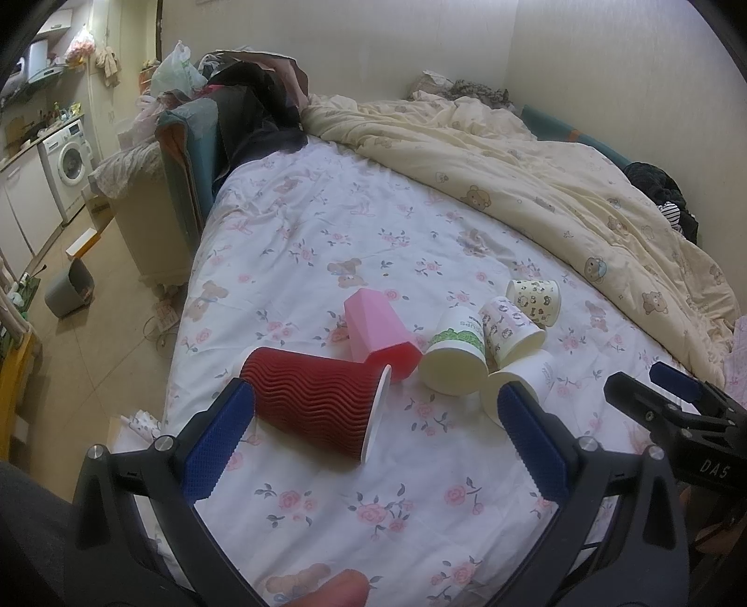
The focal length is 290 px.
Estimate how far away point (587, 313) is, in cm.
39.3
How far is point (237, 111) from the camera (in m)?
0.61
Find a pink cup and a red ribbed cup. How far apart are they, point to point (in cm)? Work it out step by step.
Pink cup: pixel (379, 338), depth: about 26.4 cm
Red ribbed cup: pixel (327, 403), depth: about 20.1 cm
Gap in the image plane: about 5.7 cm
Depth gap = 26.4 - 20.1 = 6.3 cm
Straight-line distance = sqrt(gap in the image plane^2 + depth gap^2) = sqrt(5.7^2 + 6.3^2) = 8.5 cm
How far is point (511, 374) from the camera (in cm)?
24.5
